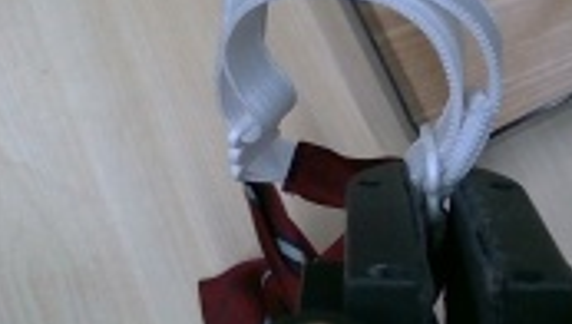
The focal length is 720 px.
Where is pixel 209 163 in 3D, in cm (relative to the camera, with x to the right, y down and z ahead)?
(-3.0, 0.1, 29.8)

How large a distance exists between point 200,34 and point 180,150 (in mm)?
50

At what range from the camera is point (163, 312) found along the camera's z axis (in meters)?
0.290

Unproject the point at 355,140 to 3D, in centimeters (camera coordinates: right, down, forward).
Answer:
(2.9, -0.9, 29.4)

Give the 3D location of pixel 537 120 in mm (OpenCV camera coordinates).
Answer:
(104, -17, 288)

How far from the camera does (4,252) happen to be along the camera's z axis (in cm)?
30.0

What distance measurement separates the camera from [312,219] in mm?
289

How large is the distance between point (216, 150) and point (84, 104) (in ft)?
0.193

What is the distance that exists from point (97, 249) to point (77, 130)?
5.0 cm

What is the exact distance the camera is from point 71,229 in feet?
0.980

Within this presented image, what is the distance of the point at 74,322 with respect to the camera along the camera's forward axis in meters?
0.292

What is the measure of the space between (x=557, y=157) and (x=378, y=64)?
8.3 cm

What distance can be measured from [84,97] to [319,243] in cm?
11.5

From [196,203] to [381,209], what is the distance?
0.683ft

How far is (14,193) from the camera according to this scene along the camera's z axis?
304 millimetres

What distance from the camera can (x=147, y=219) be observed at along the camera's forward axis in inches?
11.67

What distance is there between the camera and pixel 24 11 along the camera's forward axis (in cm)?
31.7

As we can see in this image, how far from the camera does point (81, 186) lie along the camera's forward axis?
301 millimetres
